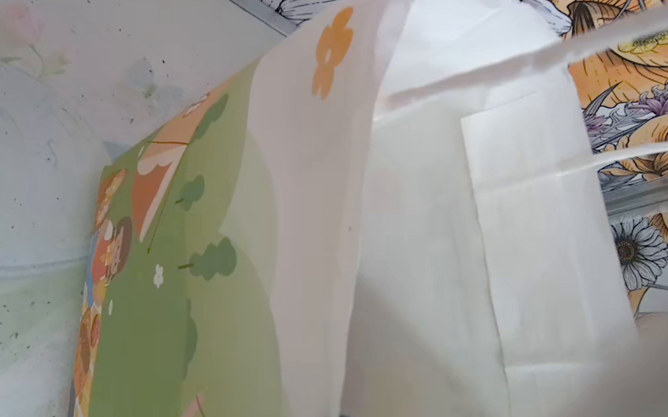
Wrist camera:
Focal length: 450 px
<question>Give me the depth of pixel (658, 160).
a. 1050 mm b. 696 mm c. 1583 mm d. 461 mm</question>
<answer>b. 696 mm</answer>
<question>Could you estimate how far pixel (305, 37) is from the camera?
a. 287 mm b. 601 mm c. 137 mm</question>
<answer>c. 137 mm</answer>
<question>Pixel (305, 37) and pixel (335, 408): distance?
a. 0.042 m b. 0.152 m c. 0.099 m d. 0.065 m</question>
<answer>c. 0.099 m</answer>
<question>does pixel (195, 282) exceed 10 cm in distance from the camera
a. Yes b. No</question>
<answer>a. Yes</answer>
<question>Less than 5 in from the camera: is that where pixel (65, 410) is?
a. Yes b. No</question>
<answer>b. No</answer>
